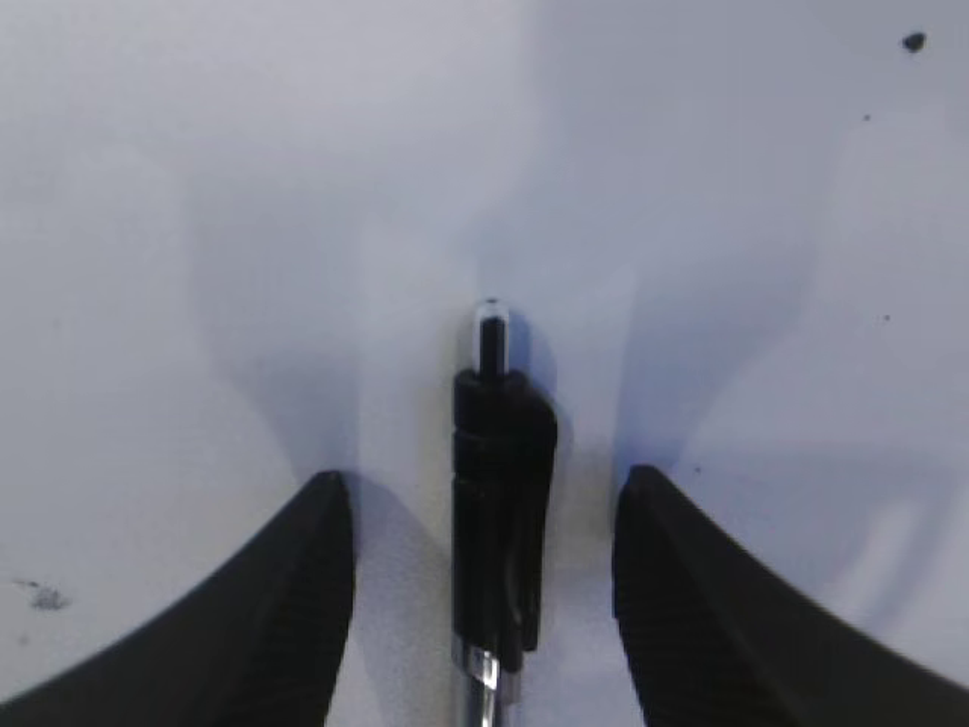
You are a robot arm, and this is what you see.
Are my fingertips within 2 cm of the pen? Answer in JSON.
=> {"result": true}
